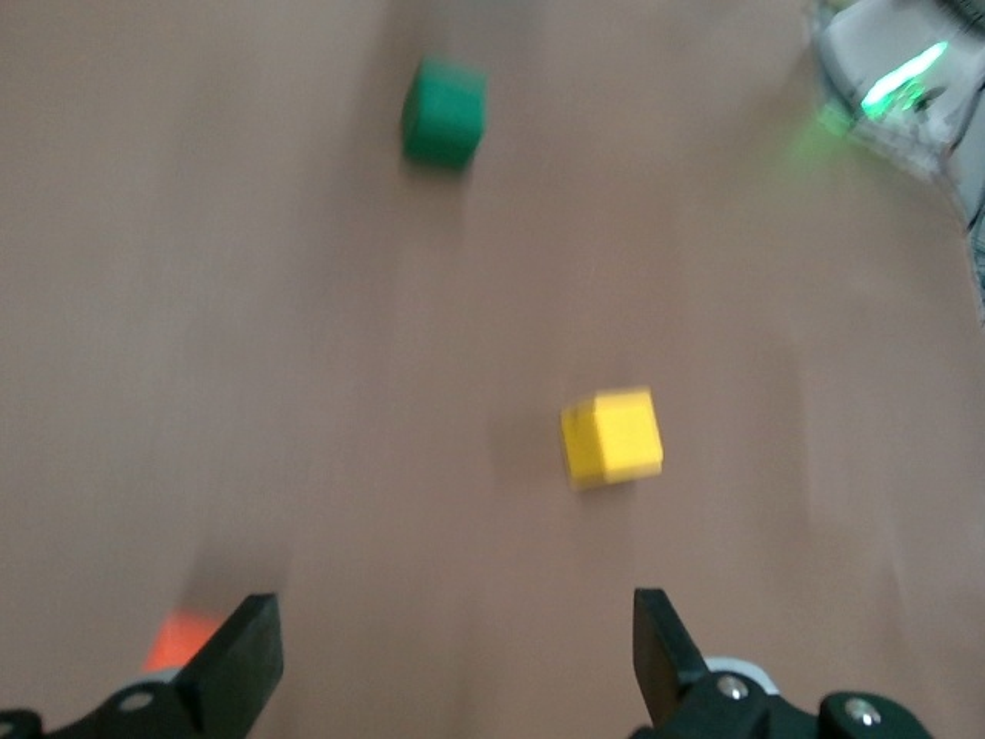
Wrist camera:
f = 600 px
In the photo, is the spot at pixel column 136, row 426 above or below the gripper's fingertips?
In the photo, the spot at pixel column 136, row 426 is above the gripper's fingertips.

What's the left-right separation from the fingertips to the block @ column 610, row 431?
For the fingers to line up with the block @ column 610, row 431, the hand should shift 8.7 cm right.

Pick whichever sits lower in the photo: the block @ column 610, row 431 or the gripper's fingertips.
In the photo, the gripper's fingertips appear lower than the block @ column 610, row 431.

